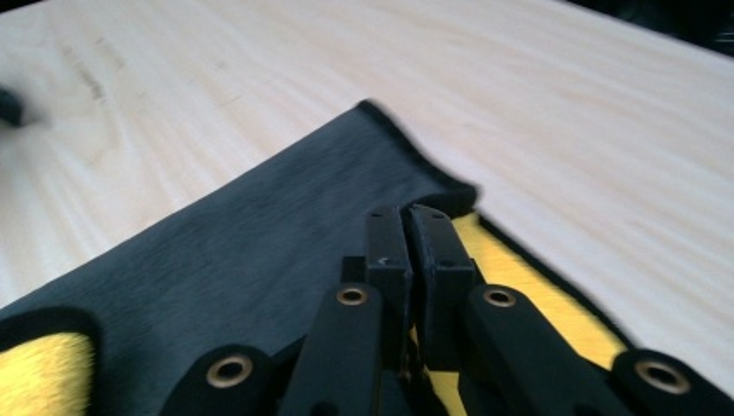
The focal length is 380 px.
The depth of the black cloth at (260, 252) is 165 mm.
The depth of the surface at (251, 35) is 302 mm.
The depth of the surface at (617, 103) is 231 mm.
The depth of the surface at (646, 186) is 190 mm.
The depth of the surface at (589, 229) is 176 mm.
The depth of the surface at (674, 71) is 248 mm.
